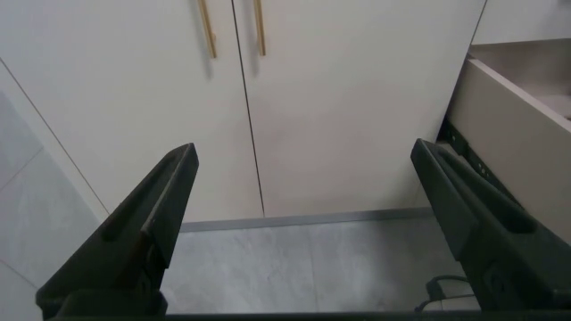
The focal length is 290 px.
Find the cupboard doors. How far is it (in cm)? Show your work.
Pixel: (339, 98)
Edges: (249, 107), (446, 107)
Size in pixels = 446 - 249 = 197 px
Physical size ≈ 39.1 cm
Distance from the camera = focal length × physical size / size in pixels = 290 × 39.1 / 197 = 57.6 cm
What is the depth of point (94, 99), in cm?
51.6
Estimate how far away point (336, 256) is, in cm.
79.1
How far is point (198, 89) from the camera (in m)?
0.517
